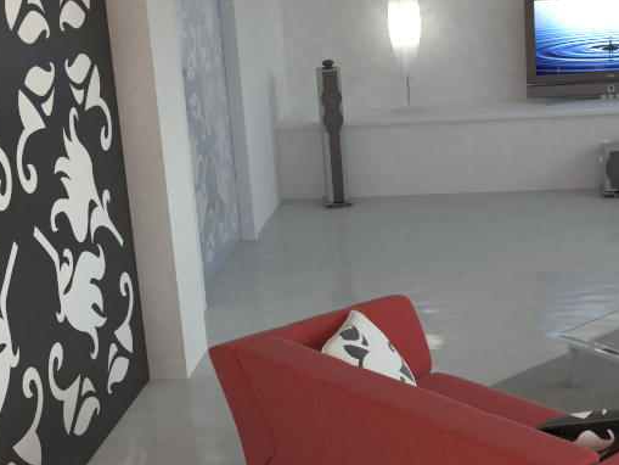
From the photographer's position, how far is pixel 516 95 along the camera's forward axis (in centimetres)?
914

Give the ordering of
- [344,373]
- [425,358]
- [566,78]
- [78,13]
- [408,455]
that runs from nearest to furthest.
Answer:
1. [408,455]
2. [344,373]
3. [425,358]
4. [78,13]
5. [566,78]

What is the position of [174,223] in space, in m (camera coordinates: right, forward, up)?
(-0.67, 5.40, 0.05)

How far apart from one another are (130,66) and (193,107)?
5.58 feet

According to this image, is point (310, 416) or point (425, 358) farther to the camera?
point (425, 358)

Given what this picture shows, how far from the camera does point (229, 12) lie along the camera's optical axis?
7.54 m

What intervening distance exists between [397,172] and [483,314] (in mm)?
2948

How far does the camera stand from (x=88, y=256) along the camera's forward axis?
4806 mm

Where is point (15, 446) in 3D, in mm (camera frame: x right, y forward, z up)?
(-1089, 4069, -788)

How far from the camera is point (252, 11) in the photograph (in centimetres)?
816

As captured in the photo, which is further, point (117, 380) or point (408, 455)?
point (117, 380)

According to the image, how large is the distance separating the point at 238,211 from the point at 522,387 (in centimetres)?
334

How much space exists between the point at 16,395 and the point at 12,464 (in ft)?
0.82

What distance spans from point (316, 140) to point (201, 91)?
2046 millimetres

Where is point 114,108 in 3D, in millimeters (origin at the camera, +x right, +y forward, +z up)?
(-934, 5176, 594)

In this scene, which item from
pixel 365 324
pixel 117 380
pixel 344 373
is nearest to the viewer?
pixel 344 373

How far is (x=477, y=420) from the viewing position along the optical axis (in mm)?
3198

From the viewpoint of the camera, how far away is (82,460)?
4.69 meters

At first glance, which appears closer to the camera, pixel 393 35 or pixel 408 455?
pixel 408 455

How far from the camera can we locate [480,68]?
9122mm

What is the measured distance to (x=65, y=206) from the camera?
456 centimetres

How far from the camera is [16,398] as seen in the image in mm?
4085

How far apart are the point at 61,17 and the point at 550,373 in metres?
2.81
